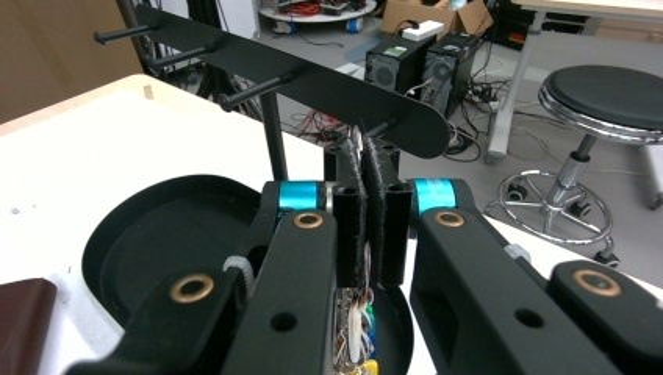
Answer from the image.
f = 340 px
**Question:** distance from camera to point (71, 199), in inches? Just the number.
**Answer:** 14.8

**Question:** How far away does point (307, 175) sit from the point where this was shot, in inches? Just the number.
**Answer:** 16.1

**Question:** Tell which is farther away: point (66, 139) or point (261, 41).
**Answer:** point (261, 41)

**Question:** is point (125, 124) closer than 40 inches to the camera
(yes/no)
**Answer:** yes

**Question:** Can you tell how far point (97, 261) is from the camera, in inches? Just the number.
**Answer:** 11.7

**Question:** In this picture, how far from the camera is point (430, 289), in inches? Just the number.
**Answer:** 3.0

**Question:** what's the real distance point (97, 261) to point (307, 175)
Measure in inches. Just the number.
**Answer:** 8.9

